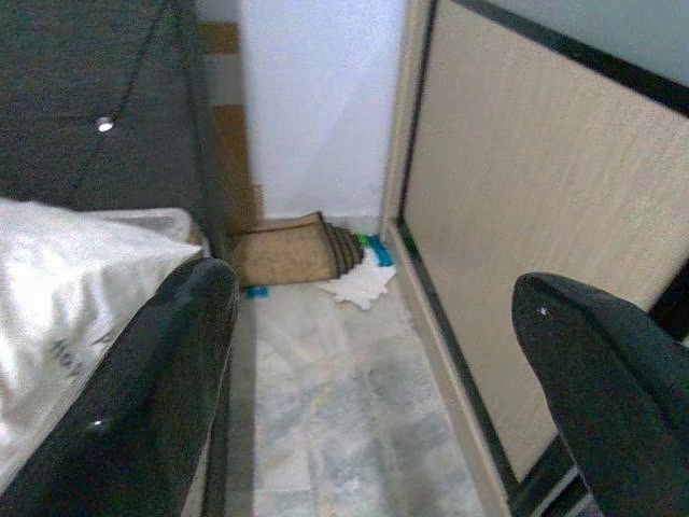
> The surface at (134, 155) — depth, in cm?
The surface at (134, 155) sits about 72 cm away.
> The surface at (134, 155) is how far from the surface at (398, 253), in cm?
Around 75 cm.
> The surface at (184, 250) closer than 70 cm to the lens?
yep
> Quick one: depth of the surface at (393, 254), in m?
Its depth is about 1.30 m.
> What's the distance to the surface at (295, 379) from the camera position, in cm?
Roughly 99 cm.
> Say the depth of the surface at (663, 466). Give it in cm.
It's 6 cm away.
